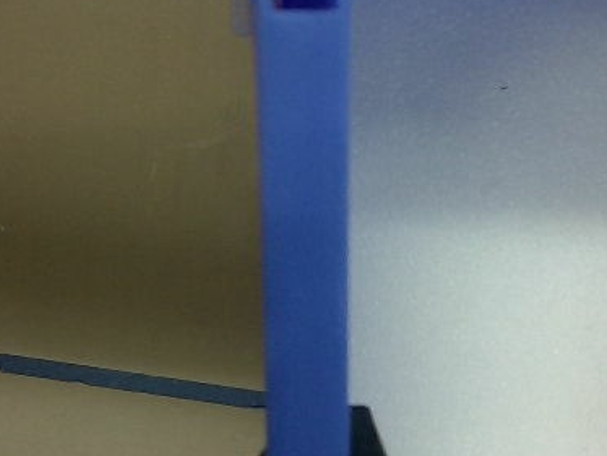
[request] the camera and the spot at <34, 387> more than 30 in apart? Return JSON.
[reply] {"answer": false}
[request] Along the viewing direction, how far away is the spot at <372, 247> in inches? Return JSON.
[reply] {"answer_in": 8.7}
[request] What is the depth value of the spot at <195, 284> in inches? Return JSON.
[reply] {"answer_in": 14.6}
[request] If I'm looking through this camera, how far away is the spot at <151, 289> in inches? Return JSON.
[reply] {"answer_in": 14.7}
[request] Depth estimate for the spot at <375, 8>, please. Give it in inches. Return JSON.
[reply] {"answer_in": 8.1}
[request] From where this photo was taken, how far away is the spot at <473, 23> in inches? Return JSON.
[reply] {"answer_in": 8.2}
